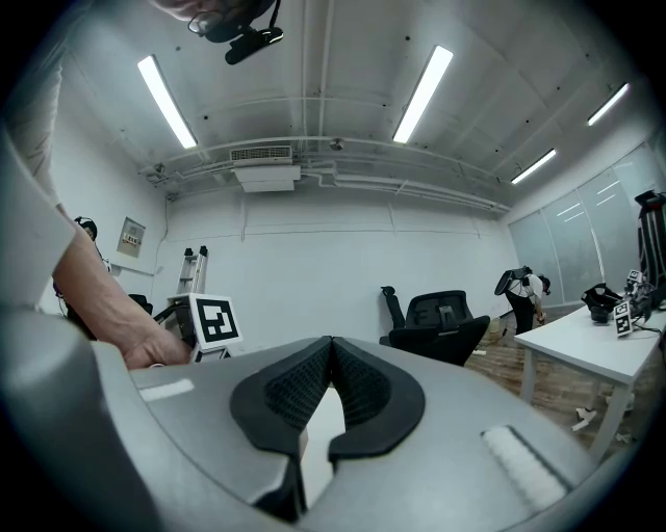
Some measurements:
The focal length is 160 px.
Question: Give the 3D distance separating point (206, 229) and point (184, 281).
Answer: Approximately 242.8 centimeters.

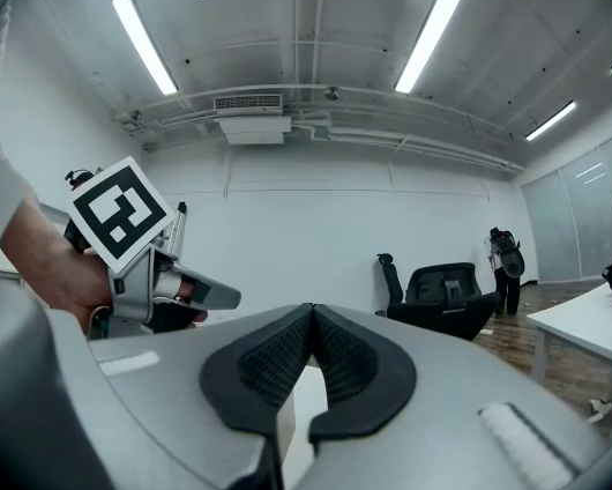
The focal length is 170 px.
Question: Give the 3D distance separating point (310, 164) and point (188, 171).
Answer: Approximately 506.2 centimeters.

